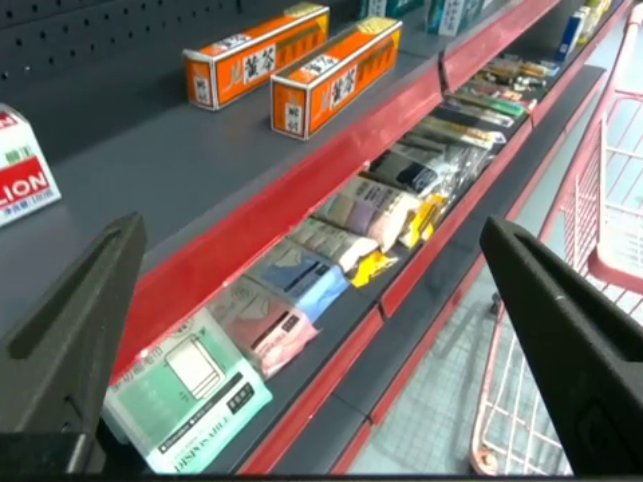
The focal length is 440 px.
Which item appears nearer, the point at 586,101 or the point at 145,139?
the point at 145,139

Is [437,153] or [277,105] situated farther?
[437,153]

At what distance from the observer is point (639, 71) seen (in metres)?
2.945

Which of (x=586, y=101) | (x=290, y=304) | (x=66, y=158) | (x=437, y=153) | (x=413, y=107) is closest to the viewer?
(x=66, y=158)

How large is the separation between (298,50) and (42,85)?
268 millimetres

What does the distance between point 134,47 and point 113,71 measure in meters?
0.077

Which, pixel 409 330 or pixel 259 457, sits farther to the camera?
pixel 409 330

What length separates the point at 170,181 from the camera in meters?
0.296

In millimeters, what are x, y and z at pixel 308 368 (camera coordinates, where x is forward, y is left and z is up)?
(667, 20, -196)

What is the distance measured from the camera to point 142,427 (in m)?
0.514

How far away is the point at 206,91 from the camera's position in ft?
1.199

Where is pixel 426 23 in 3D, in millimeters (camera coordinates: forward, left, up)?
(556, -128, 268)

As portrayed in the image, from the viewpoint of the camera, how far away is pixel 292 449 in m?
0.954

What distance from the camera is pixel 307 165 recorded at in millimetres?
322

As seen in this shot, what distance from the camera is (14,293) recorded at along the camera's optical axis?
0.720 ft

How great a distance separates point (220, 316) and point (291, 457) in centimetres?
44.7

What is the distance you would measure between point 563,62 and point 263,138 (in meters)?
1.546

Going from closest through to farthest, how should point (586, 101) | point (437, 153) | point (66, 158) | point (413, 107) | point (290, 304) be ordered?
1. point (66, 158)
2. point (413, 107)
3. point (290, 304)
4. point (437, 153)
5. point (586, 101)

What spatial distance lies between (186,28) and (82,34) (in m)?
0.146

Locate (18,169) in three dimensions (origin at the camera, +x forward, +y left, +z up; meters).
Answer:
(0.250, 0.184, 0.044)

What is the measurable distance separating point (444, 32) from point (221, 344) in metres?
0.489

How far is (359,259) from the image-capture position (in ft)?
2.640

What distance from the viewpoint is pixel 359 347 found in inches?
29.00
